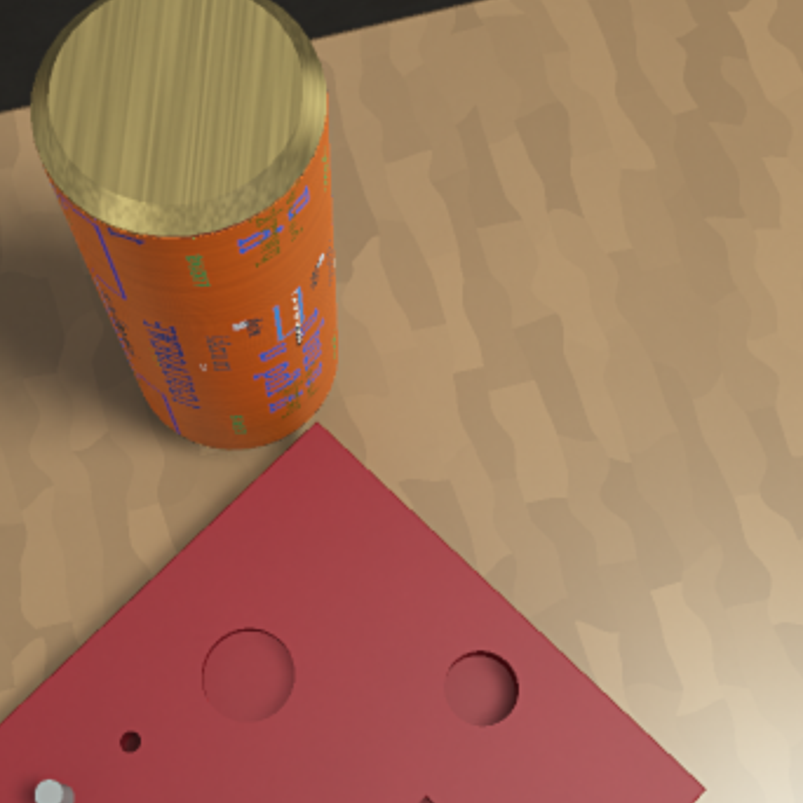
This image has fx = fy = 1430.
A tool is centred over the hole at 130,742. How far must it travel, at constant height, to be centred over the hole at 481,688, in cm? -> Approx. 8.2 centimetres
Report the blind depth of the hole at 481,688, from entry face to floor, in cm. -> Approx. 0.8 centimetres
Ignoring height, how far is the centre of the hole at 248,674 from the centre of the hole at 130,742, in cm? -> Approx. 3.1 centimetres
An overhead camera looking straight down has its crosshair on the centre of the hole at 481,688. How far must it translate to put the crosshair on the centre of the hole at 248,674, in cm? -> Approx. 5.5 centimetres
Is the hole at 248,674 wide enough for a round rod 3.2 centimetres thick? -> No
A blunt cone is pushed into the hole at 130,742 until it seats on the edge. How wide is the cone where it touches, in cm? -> Approx. 0.5 centimetres
